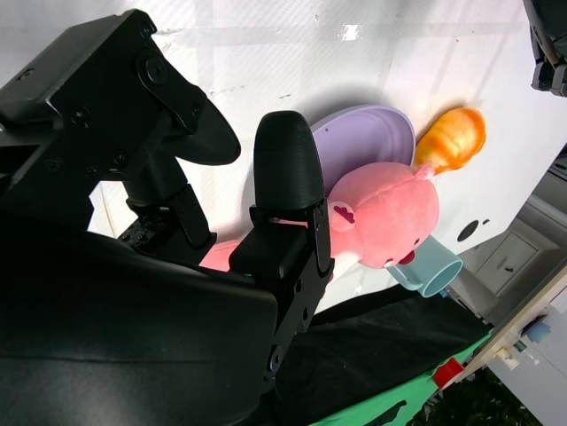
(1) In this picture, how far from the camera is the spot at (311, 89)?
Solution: 30.7 centimetres or so.
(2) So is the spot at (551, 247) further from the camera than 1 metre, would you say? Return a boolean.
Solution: True
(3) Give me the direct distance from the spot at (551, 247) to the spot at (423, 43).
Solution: ~190.6 centimetres
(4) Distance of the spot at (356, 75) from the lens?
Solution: Roughly 32.2 centimetres from the viewpoint.
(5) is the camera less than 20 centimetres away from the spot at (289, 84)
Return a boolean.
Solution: False
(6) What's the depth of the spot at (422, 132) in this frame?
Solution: Looks like 41.7 centimetres.
